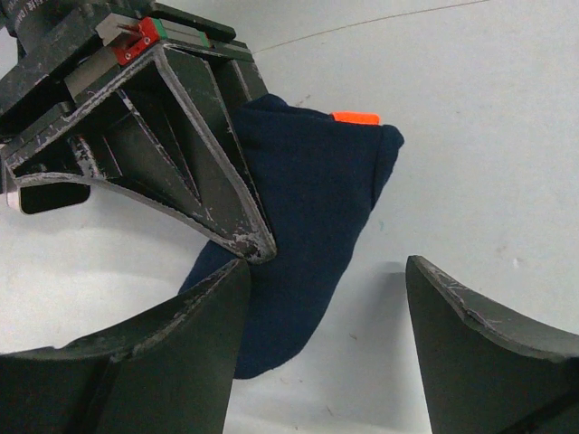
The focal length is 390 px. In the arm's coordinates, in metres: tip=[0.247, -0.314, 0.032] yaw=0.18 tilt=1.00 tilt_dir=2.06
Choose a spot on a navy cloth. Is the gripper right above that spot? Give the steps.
Navy cloth: pixel (319, 158)
Where the gripper would land: (332, 266)
Error right in the picture ≈ 0.001 m
Error up in the picture ≈ 0.040 m
Picture right, in the arm's axes = (cos(yaw), sin(yaw)) = (cos(0.18), sin(0.18)) = (0.984, 0.179)
Picture up, in the arm's axes = (-sin(yaw), cos(yaw)) = (-0.179, 0.984)
Move = error right · picture right + error up · picture up = 0.001 · (0.984, 0.179) + 0.040 · (-0.179, 0.984) = (-0.006, 0.040) m
Target = tip + move = (0.247, -0.314) + (-0.006, 0.040) = (0.241, -0.274) m
Distance to move = √((-0.006)² + 0.040²) = 0.040 m
Lined up (within 0.02 m)? 0.040 ≥ 0.02, so no
